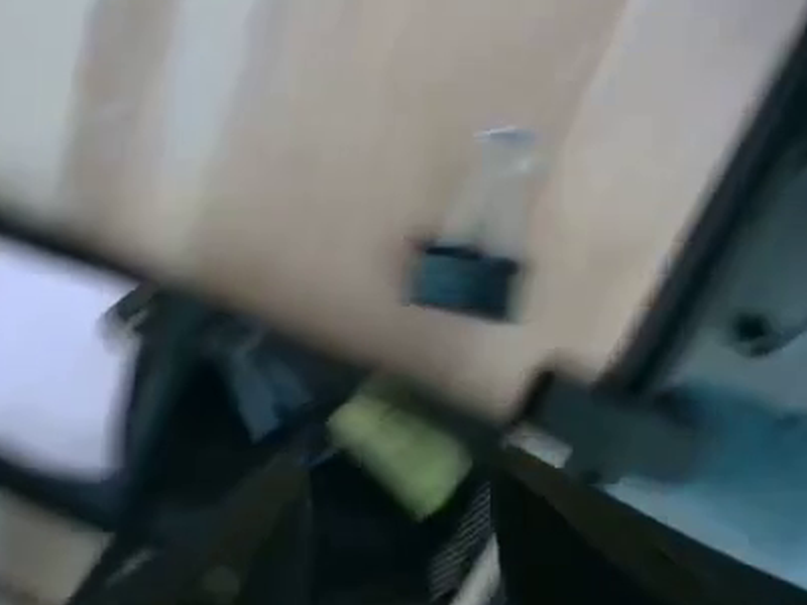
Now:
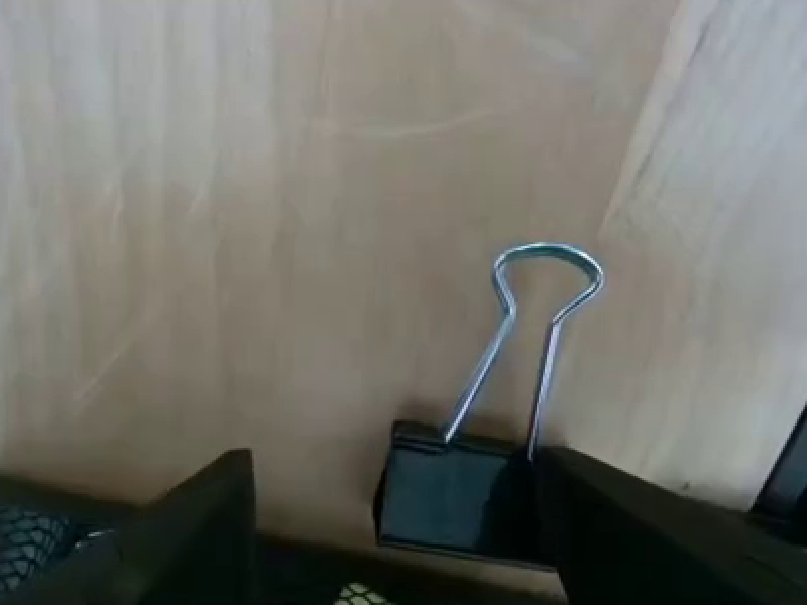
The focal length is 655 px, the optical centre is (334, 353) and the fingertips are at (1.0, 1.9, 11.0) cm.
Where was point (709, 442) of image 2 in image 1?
[579, 333]
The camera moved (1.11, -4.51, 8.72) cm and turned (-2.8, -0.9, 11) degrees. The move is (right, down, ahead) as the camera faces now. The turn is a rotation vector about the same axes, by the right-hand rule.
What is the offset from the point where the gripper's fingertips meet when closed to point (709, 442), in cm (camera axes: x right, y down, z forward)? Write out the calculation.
Match in image 1: (579, 333)
Lens distortion: small
Corrected for the turn = (579, 333) rotated by (2.8, 0.9, -11) degrees = (580, 253)
Shift in y = 253 - 442 = -189 px
Pixels from centre = 253 - 353 = -100 px
Depth = (focal length · move down - pixels from centre · move ahead) / shift = (655 · (-4.51) - (-100) · 8.72) / (-189) = (-2954.05 - (-872)) / (-189) = -2082.05 / (-189) = 11.0 cm
Right of the camera = (x - centre x) · depth / focal length = (709 - 334) · 11.0 / 655 = 6.3 cm
Down from the camera = (y - centre y) · depth / focal length = (442 - 353) · 11.0 / 655 = 1.5 cm
Offset = (right, down, depth) - fingertips = (6.3, 1.5, 11.0) - (1.0, 1.9, 11.0) = (5.3, -0.4, 0.0) cm
Between the fingers? no
